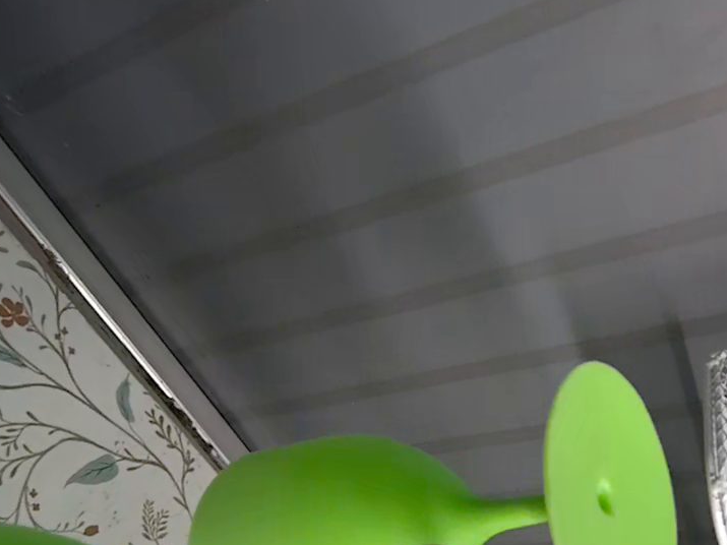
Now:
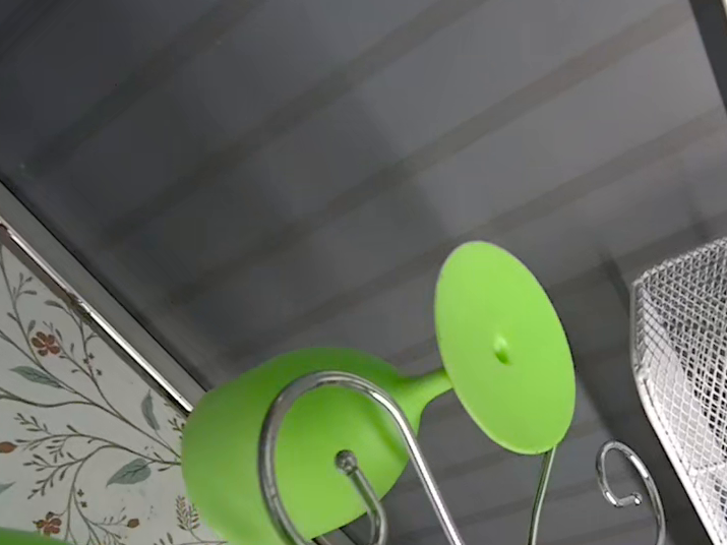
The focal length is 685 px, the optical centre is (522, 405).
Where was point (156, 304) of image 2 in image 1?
[147, 275]
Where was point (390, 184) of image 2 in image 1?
[443, 196]
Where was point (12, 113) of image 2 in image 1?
[4, 33]
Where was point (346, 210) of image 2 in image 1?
[385, 215]
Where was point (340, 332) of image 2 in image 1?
[354, 342]
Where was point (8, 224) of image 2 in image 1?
out of view
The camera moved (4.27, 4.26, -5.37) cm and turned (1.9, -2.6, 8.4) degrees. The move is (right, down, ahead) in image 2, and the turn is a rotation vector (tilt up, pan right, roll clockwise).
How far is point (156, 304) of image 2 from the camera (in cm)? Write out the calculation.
Match in image 1: (147, 275)
Lens distortion: small, but non-square pixels can throw off triangulation
Estimated depth ≈ 52.2 cm
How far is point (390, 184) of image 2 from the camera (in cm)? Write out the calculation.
Match in image 1: (443, 196)
Lens distortion: small, but non-square pixels can throw off triangulation
Estimated depth ≈ 43.3 cm
